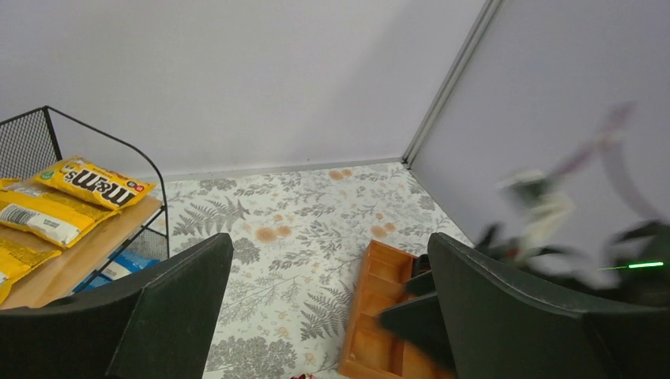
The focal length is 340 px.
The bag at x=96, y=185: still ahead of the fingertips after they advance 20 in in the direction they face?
No
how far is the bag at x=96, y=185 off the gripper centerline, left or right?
29.0 cm to the left, more or less.
